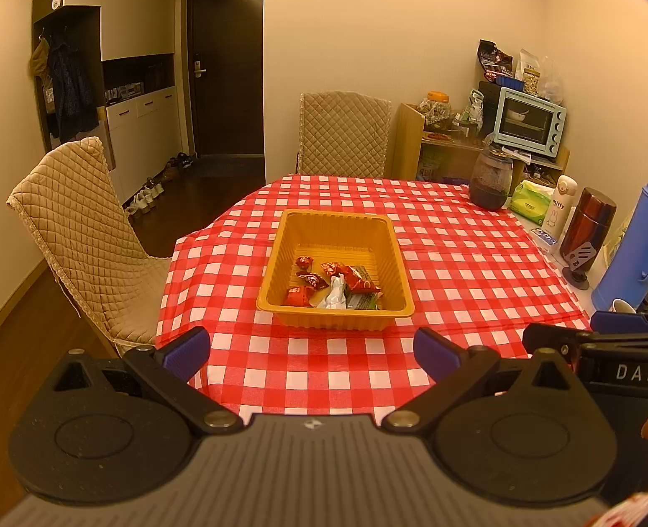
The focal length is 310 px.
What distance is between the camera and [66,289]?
68.5cm

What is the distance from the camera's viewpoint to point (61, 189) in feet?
2.083

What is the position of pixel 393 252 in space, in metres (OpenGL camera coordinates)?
(0.120, 0.019, -0.535)

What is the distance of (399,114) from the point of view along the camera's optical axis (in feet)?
4.986

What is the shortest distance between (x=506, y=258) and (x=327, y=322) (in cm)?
47.8

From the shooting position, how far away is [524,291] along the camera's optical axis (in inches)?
21.85

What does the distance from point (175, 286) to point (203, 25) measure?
129.45 inches

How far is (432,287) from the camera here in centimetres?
55.6

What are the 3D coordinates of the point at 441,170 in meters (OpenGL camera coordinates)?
(0.696, 0.542, -1.685)

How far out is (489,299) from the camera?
53.2cm

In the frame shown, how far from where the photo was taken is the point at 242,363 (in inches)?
15.99

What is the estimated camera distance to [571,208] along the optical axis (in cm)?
67.9

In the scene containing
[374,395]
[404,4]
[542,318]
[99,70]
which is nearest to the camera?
[374,395]

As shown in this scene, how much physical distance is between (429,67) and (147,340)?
1793 mm

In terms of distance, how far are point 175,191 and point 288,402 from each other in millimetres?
2691

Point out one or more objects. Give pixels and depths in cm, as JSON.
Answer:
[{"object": "snacks", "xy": [336, 284], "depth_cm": 51.2}, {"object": "orange tray", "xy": [396, 256], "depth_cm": 51.7}, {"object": "counter", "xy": [466, 261], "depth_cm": 62.3}]

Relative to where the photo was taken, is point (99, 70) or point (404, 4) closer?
point (404, 4)

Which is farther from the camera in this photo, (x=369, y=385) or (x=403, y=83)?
(x=403, y=83)
